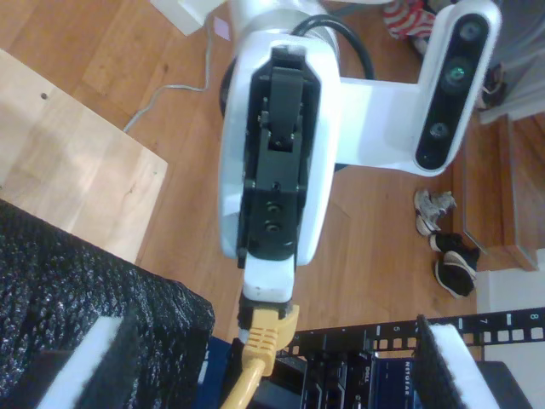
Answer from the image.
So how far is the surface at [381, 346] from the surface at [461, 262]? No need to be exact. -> 267 cm
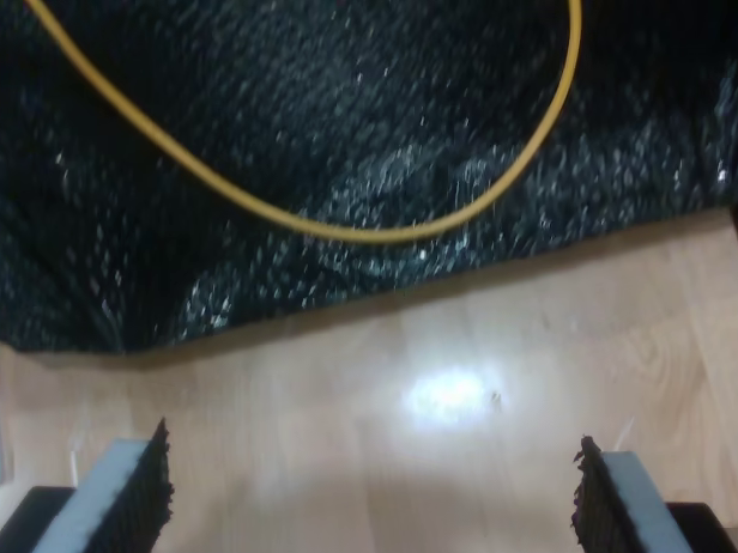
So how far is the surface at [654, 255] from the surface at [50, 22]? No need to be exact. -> 39 cm
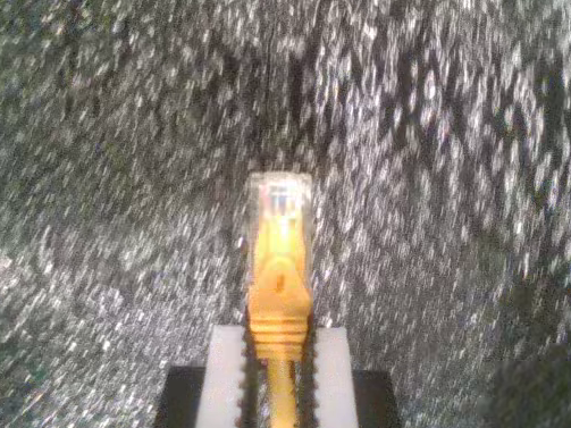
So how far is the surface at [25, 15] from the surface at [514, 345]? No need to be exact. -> 24 cm
